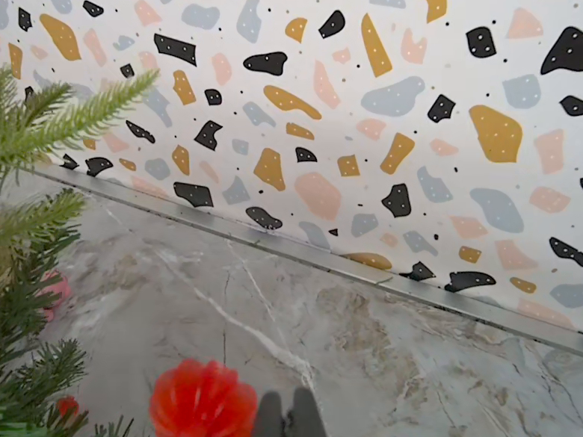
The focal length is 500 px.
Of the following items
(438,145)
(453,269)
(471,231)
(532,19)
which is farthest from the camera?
(453,269)

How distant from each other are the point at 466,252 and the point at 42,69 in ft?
1.83

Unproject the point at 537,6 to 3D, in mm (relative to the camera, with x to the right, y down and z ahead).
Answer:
(199, -161, 387)

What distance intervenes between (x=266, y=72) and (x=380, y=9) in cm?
13.9

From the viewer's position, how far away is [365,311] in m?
0.55

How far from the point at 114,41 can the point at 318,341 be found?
38.2 centimetres

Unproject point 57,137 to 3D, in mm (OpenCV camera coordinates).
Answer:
(-105, -35, 222)

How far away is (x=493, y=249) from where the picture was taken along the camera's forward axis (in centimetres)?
54.8

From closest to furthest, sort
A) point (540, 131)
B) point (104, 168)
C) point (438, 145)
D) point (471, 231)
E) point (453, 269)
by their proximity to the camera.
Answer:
point (540, 131) → point (438, 145) → point (471, 231) → point (453, 269) → point (104, 168)

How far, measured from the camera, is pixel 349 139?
0.53 metres

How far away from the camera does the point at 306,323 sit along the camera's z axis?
54.2 cm

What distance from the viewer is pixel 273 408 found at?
0.09 meters

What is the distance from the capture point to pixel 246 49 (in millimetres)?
507

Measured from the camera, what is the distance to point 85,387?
1.596 feet

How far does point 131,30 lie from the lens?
0.54 meters

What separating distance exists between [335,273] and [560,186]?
0.822 ft

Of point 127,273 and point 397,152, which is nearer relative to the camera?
point 397,152

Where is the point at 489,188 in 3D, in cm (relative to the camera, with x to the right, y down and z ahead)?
(19.8, -3.1, 50.6)

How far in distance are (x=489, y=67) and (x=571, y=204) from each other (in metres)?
0.15

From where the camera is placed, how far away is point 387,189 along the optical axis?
0.55 meters

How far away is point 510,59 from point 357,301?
0.28 metres

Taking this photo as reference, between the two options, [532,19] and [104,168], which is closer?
[532,19]

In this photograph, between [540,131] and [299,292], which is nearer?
[540,131]
